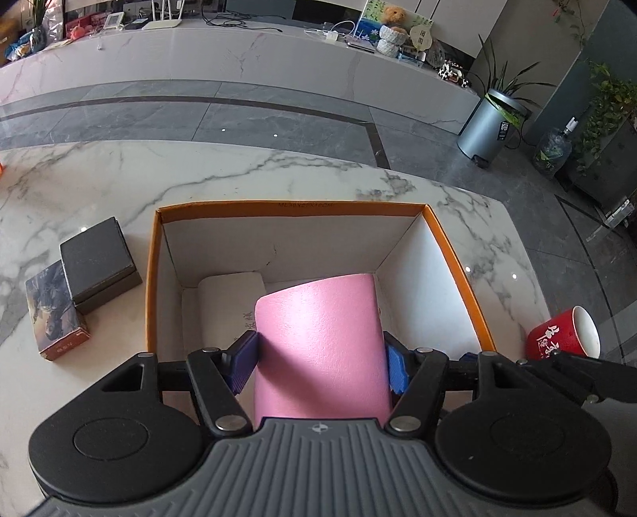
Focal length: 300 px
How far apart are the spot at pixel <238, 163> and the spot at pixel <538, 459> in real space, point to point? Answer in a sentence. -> It's about 40.3 centimetres.
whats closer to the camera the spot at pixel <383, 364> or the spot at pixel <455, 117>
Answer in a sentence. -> The spot at pixel <383, 364> is nearer.
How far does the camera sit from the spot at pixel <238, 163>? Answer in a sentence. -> It's 36.8 centimetres away.
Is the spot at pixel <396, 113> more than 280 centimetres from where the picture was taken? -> No.
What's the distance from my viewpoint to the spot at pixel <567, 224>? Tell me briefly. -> Maybe 148.6 centimetres.
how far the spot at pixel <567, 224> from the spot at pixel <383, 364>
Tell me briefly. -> About 217.4 centimetres, straight-line.
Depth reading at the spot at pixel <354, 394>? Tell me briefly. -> Close to 11.4 centimetres.
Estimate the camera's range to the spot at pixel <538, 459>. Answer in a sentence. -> That's 3.8 centimetres.
